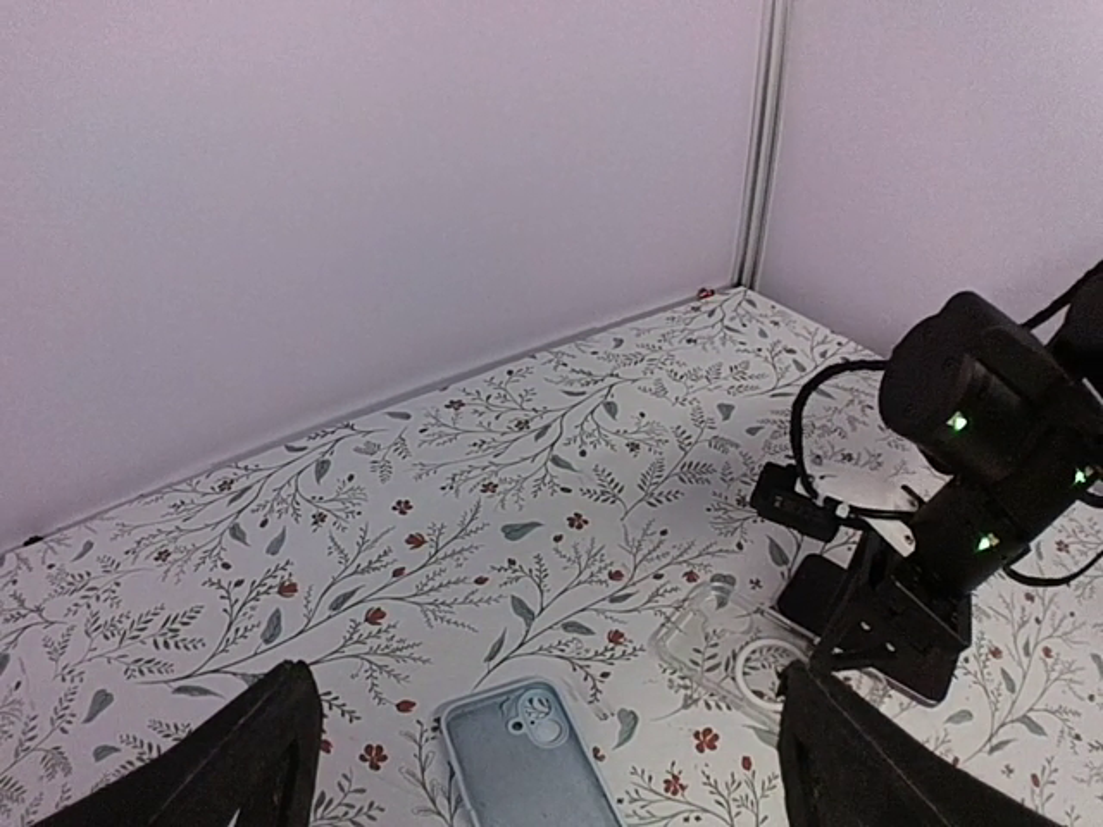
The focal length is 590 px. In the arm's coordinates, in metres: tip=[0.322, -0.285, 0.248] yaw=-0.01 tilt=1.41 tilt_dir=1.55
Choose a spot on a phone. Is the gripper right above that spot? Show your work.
Phone: at (523, 765)
Going straight down, the gripper lands: below the image
Offset right in the image ≈ -0.008 m
Offset up in the image ≈ 0.074 m
Image right, in the arm's axes = (cos(yaw), sin(yaw)) = (cos(-0.01), sin(-0.01)) = (1.000, -0.010)
Image up, in the arm's axes = (-sin(yaw), cos(yaw)) = (0.010, 1.000)
Move = offset right × image right + offset up × image up = -0.008 × (1.000, -0.010) + 0.074 × (0.010, 1.000) = (-0.007, 0.074) m
Goal = tip + move = (0.322, -0.285) + (-0.007, 0.074) = (0.315, -0.211) m
Distance to move = √((-0.007)² + 0.074²) = 0.074 m
Lined up (within 0.02 m)? 0.074 ≥ 0.02, so no
